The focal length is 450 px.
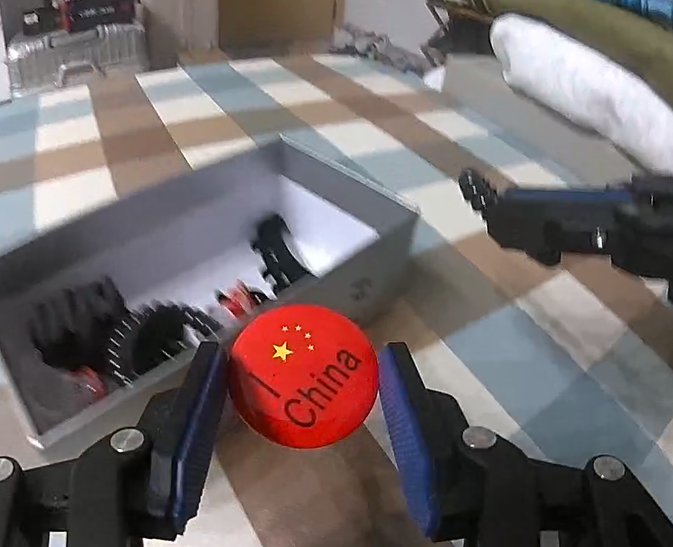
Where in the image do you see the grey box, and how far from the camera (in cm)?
(186, 213), 21.2 cm

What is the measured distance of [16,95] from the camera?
104.8 centimetres

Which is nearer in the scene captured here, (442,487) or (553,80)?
(442,487)

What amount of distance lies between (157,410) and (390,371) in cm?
5.7

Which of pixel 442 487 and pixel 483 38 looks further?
pixel 483 38

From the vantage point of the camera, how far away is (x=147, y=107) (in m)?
0.417

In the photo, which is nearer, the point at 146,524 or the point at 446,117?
the point at 146,524

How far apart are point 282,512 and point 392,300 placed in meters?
0.133

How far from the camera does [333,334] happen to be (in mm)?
124

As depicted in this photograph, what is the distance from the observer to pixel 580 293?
0.907 feet

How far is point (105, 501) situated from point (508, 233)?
14.2cm

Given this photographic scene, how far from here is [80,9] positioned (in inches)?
40.16

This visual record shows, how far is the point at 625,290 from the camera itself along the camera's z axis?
0.931 ft

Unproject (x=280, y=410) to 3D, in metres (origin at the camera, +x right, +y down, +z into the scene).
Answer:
(-0.014, 0.036, 0.113)

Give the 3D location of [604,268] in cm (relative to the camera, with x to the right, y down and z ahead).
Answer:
(20.7, -0.1, 30.1)

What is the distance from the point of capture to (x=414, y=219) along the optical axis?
0.666 feet

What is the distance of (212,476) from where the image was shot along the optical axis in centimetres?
16.2

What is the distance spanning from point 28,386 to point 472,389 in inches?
7.84
